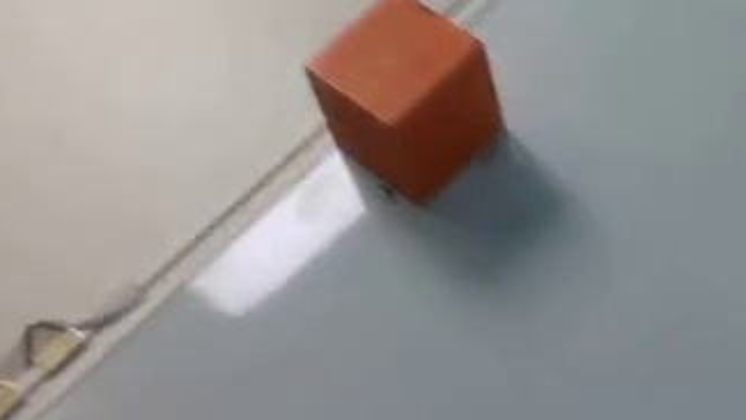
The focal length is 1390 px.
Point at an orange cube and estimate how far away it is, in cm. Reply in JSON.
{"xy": [405, 83], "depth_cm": 50.8}
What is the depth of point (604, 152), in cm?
55.1
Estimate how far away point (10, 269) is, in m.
0.549
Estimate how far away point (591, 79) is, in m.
0.573
